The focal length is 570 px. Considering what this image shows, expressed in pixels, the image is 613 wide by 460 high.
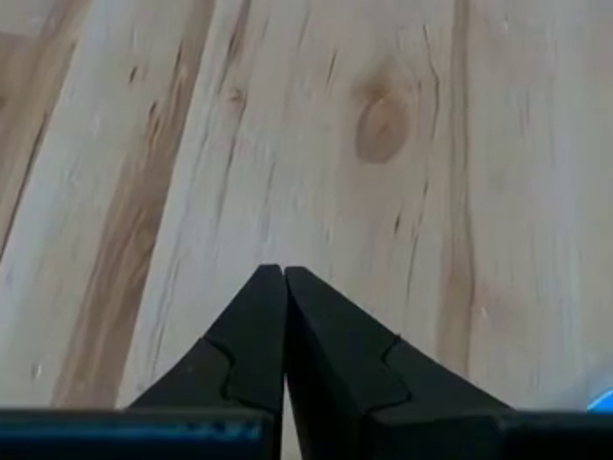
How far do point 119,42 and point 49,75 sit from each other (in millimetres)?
27

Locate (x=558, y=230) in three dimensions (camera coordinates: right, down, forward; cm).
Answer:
(8.0, 0.0, 19.5)

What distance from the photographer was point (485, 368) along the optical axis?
0.176 metres

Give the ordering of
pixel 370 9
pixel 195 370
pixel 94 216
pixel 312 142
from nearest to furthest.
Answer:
pixel 195 370 < pixel 94 216 < pixel 312 142 < pixel 370 9

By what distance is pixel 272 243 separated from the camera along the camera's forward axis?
17.7cm

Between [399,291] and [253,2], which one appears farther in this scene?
[253,2]

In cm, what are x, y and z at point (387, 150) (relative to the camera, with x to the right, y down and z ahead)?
(2.7, -2.7, 19.4)

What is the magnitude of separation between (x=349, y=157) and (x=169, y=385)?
13.8 centimetres

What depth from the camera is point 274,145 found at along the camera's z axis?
7.39 inches

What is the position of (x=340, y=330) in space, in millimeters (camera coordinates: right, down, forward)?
(4, 14, 80)

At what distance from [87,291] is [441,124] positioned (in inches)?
5.11

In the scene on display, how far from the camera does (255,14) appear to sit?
0.204 meters

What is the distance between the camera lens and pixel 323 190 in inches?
7.30

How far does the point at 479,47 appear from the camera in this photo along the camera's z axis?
0.215 m

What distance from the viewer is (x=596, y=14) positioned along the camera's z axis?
0.229 m

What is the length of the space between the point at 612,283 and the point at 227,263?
121 millimetres

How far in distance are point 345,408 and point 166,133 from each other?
136 mm

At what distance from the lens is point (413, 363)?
7.2 cm

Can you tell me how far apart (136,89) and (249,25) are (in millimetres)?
49

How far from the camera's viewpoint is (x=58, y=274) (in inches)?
6.37

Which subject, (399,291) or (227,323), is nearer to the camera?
(227,323)

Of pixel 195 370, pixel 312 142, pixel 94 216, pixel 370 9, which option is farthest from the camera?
pixel 370 9

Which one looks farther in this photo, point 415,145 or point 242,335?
point 415,145
